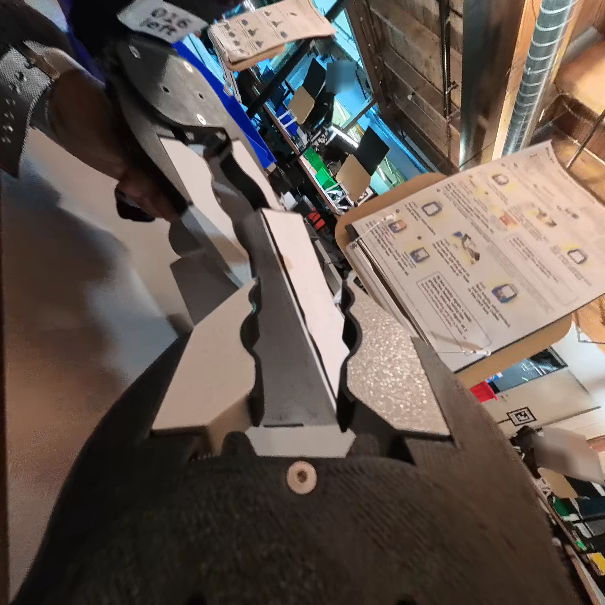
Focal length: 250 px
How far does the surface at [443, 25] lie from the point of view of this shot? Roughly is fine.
about 3.4 m
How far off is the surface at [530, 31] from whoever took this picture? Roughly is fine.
about 2.4 m
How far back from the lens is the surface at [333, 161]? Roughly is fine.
about 3.0 m
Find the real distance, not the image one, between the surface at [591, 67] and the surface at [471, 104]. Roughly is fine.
about 1.0 m
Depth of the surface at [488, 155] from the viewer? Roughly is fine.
about 4.0 m
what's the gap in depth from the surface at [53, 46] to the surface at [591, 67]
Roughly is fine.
about 2.3 m
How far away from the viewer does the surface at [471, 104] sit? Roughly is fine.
about 3.0 m
